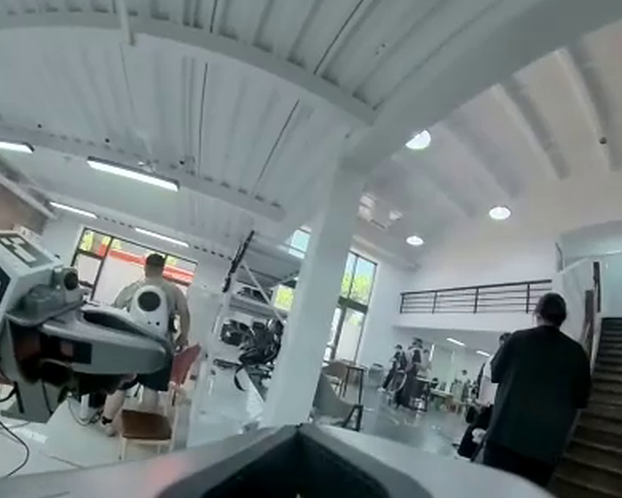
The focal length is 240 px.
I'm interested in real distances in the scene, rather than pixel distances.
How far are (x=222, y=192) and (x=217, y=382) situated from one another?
7.272 feet

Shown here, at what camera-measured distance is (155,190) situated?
332.3cm

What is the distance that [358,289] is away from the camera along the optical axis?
22.478 feet

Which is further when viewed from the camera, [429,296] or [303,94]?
[429,296]

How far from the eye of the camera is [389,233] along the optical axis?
7132 mm

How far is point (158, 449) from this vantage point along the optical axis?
1.28 m

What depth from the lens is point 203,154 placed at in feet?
7.98

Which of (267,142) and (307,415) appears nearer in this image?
(307,415)

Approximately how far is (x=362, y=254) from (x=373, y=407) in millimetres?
4457

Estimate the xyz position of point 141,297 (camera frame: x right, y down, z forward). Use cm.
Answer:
(-129.5, 31.7, 156.9)

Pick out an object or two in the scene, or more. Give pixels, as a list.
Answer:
- staircase (618, 423)

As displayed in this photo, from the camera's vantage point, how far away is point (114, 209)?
12.839 feet

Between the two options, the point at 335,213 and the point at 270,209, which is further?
the point at 270,209

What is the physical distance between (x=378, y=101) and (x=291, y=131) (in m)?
0.75

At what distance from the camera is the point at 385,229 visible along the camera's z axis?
7031 mm

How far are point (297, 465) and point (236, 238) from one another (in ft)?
15.39

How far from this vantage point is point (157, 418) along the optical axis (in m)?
1.21

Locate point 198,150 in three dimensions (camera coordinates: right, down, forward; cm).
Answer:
(-114.2, -106.1, 238.0)
